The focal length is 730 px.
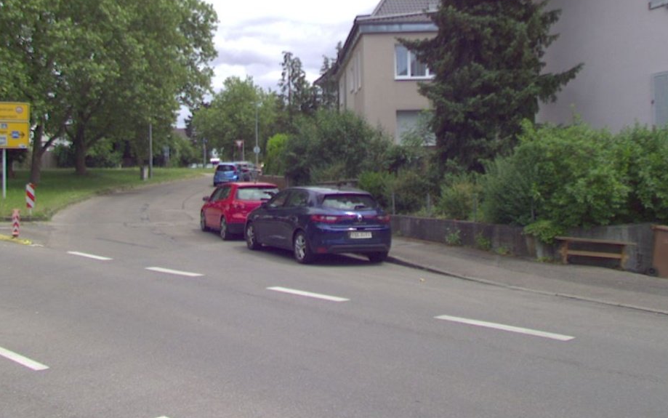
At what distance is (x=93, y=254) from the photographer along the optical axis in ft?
48.7

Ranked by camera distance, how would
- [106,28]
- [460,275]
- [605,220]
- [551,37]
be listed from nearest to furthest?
[460,275], [605,220], [551,37], [106,28]

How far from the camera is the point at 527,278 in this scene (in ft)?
40.1

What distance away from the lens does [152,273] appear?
39.0 ft

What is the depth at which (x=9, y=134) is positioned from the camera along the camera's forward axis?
29204mm

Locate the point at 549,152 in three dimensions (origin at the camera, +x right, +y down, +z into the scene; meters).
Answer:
(4.00, -1.06, 14.12)

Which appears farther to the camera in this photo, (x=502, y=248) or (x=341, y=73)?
(x=341, y=73)

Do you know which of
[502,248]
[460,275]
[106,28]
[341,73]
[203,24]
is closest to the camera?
[460,275]

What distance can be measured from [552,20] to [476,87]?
304cm

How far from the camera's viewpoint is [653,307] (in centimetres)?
972

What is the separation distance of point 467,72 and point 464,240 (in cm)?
476

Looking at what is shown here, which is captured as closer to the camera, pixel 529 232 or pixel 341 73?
pixel 529 232

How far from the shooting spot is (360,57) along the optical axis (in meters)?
31.6

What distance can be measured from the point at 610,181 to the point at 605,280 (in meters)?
2.34

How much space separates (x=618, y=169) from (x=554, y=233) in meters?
1.61

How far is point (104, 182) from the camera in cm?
4954

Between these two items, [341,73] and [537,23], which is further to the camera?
[341,73]

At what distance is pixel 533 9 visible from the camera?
60.5 ft

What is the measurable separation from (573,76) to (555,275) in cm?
809

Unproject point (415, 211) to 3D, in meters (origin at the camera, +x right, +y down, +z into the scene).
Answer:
(2.00, 0.06, 18.45)

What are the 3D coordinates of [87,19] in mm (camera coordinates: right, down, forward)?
(-15106, -11294, 42652)

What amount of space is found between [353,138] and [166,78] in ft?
65.0

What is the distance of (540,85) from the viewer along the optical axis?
1866cm
